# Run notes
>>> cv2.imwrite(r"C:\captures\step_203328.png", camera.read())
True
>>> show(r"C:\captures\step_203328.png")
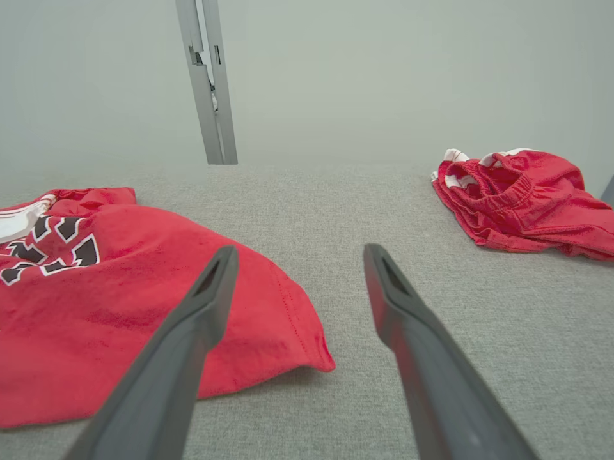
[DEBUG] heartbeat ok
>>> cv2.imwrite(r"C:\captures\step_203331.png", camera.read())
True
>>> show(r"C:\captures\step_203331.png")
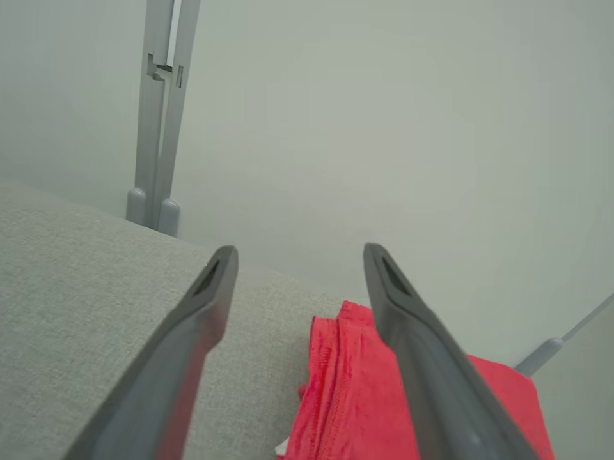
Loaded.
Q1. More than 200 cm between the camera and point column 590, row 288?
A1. no

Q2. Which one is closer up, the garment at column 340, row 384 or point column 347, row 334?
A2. the garment at column 340, row 384

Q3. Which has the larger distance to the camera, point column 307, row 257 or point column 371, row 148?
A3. point column 307, row 257

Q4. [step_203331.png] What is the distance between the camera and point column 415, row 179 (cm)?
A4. approx. 61 cm

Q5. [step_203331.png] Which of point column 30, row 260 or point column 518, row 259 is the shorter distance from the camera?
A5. point column 30, row 260

